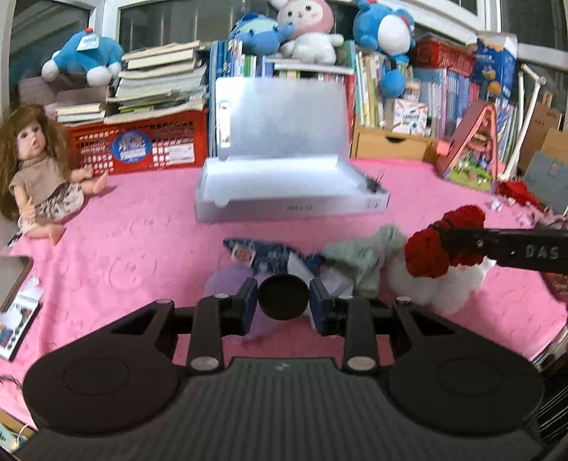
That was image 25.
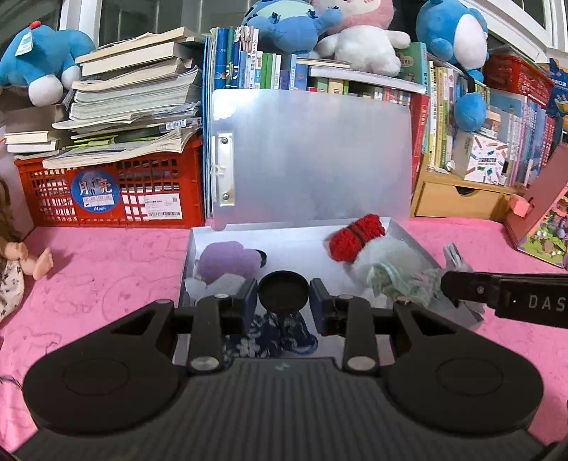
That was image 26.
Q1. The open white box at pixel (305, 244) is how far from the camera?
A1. 35.9 centimetres.

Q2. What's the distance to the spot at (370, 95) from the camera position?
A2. 38.5 centimetres.

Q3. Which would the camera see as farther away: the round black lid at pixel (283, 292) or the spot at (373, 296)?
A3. The spot at (373, 296).

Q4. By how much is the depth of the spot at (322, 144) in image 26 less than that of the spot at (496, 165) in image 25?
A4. 17.1 centimetres.

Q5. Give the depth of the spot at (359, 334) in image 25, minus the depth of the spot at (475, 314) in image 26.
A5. -14.4 centimetres.

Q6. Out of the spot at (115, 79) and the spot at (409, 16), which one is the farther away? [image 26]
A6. The spot at (409, 16).

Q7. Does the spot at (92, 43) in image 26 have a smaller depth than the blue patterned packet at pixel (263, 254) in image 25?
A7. No.

